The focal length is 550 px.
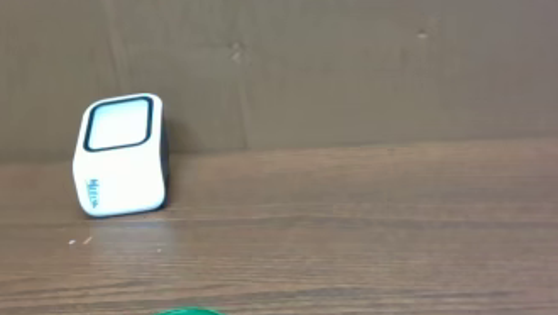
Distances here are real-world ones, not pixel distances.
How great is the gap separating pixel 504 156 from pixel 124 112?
0.38 metres

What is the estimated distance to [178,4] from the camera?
597mm

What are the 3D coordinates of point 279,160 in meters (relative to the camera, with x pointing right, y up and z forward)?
(-0.001, -0.003, 0.618)

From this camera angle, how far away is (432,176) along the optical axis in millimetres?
543

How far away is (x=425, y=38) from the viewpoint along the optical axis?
1.883 ft

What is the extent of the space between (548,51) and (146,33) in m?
0.41

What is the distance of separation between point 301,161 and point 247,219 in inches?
4.89

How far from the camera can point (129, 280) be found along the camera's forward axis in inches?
17.13

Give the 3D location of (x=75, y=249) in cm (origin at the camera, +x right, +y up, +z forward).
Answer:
(-18.9, -8.5, 48.5)

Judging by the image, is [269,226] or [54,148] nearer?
[269,226]

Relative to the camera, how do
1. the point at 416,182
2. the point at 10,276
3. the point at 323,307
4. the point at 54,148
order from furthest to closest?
the point at 54,148 > the point at 416,182 > the point at 10,276 > the point at 323,307

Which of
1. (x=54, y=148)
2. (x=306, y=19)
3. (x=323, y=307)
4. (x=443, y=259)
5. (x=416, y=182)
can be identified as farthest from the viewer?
(x=54, y=148)

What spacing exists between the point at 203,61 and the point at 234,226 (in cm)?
21.5

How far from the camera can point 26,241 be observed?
20.10 inches

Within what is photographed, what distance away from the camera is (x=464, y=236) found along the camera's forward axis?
450mm

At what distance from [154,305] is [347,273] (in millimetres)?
147

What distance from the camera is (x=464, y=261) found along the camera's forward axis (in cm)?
42.1

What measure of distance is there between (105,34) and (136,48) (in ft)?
0.13

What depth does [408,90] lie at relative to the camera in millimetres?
599

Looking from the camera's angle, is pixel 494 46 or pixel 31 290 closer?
pixel 31 290

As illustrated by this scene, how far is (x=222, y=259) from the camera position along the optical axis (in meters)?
0.45

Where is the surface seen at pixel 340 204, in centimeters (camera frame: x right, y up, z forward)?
(5.4, -4.3, 51.6)

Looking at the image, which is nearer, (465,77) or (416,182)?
(416,182)
